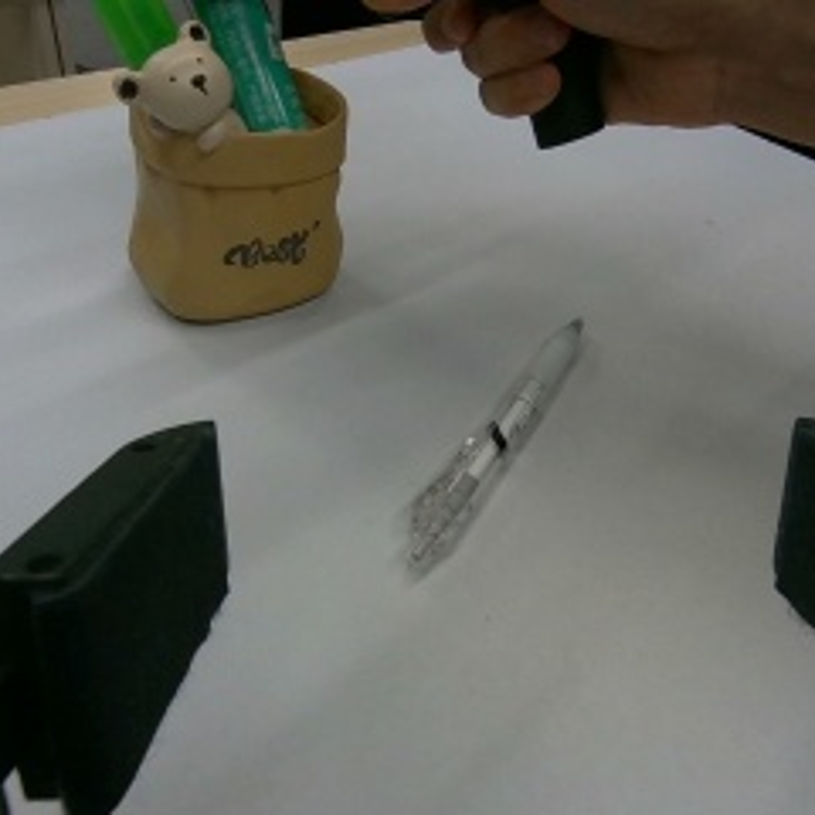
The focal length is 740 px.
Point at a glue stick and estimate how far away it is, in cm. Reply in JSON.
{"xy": [252, 32], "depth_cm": 25.6}
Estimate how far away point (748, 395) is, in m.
0.310
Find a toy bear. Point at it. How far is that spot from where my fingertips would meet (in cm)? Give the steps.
Where the fingertips would meet: pixel (511, 449), depth ≈ 11.2 cm
Toy bear: pixel (181, 86), depth ≈ 22.4 cm
Forward = object depth − fingertip depth = 22.4 − 11.2 = 11.2 cm
Right of the fingertips ≈ -9.0 cm
Down from the fingertips ≈ -10.5 cm
Straight-line distance = √(forward² + right² + down²) = √(11.2² + (-9.0)² + (-10.5)²) = 17.8 cm
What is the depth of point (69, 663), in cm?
6.4
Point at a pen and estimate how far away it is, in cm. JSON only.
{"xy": [446, 504], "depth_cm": 23.5}
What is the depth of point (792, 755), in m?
0.197
